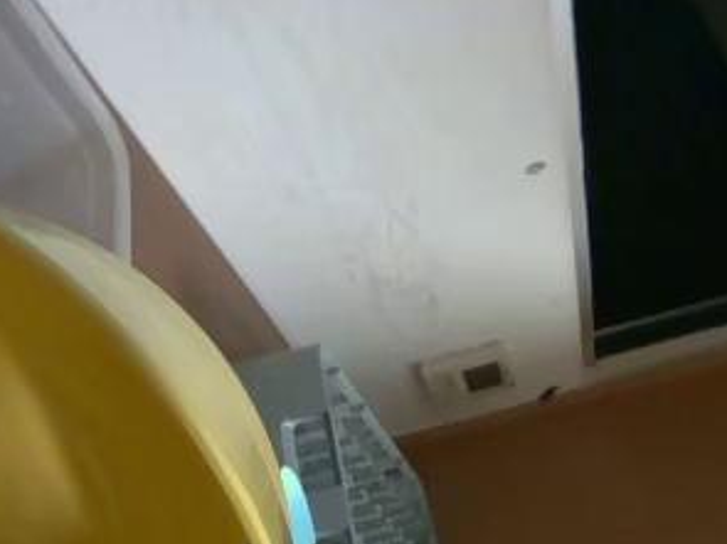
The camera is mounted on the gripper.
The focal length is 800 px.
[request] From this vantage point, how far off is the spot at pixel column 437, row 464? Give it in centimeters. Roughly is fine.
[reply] 128
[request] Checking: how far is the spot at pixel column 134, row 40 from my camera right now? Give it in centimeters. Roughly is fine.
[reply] 62
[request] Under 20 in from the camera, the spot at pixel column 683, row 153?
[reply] no
